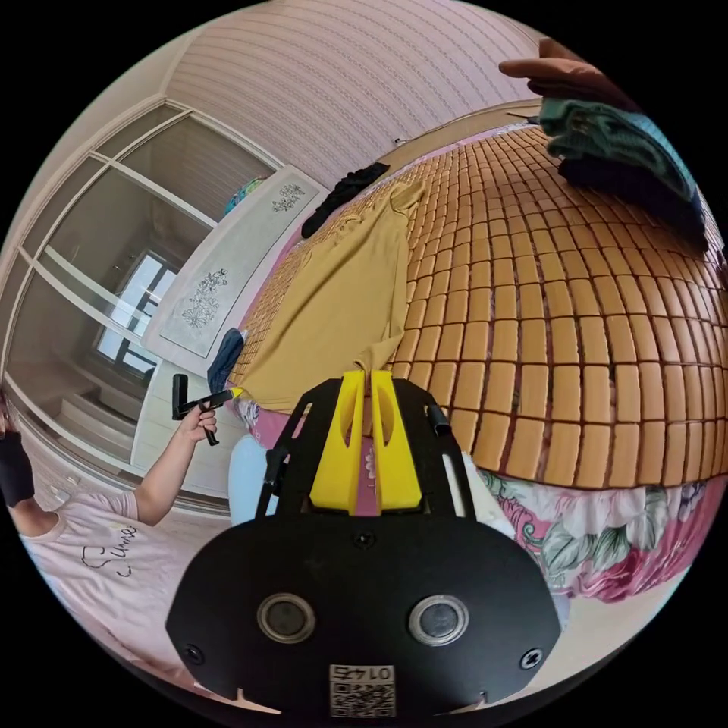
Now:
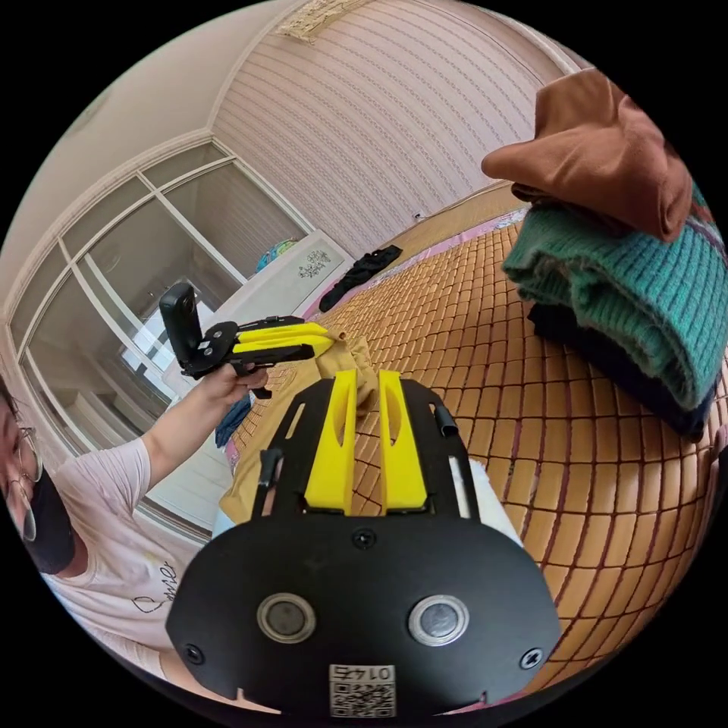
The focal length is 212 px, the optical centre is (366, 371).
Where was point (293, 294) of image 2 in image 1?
[270, 229]
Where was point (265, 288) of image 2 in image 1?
[238, 227]
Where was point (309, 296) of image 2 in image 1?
[288, 228]
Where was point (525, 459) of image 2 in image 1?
[609, 249]
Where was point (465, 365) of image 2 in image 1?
[514, 204]
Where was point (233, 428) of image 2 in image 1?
[227, 370]
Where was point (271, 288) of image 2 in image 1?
[244, 226]
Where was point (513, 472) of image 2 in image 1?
[606, 258]
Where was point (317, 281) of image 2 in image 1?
[293, 213]
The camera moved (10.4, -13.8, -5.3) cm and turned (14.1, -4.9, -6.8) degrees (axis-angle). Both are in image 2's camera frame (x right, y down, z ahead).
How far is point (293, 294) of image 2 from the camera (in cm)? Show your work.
Same point in image 1: (270, 229)
Lens distortion: too large to triangulate
Depth ≈ 157.1 cm
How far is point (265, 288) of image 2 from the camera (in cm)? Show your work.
Same point in image 1: (238, 227)
Lens distortion: too large to triangulate
Depth ≈ 144.7 cm
